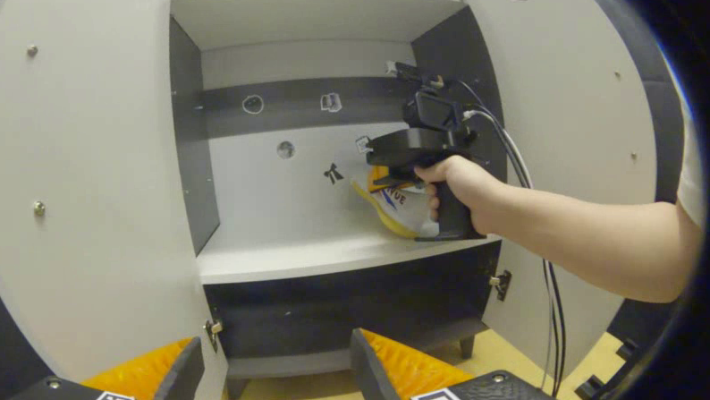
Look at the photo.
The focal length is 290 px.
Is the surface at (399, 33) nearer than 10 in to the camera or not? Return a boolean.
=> False
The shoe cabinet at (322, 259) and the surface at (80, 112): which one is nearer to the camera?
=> surface at (80, 112)
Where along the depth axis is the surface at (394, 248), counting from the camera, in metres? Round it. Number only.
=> 0.42
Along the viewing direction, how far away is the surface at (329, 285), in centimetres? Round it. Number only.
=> 64
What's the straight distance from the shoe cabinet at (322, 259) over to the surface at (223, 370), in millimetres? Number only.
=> 257
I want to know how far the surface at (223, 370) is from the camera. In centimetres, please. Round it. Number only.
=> 33
